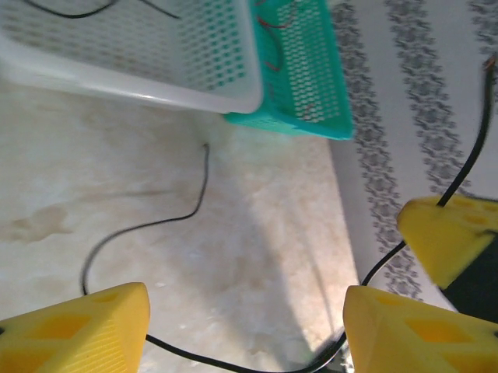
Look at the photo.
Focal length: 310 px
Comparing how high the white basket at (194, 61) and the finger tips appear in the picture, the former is higher.
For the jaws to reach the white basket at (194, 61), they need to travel 6.5cm left, 4.8cm up and 34.4cm forward.
